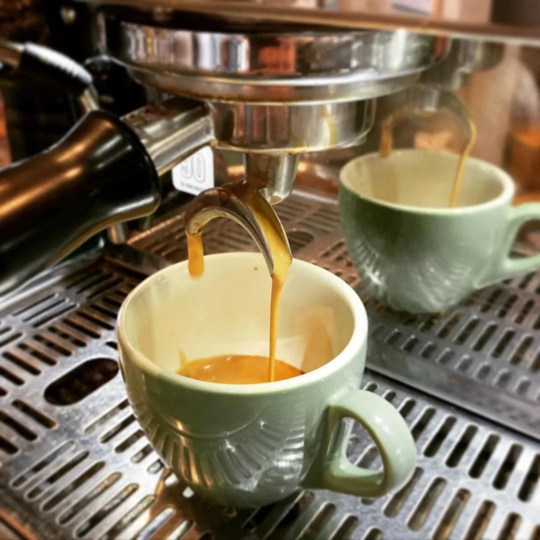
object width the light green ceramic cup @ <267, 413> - 87 mm
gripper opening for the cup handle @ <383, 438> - 27 mm
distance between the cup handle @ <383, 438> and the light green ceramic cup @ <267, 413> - 38 mm
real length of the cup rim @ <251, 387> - 83 mm
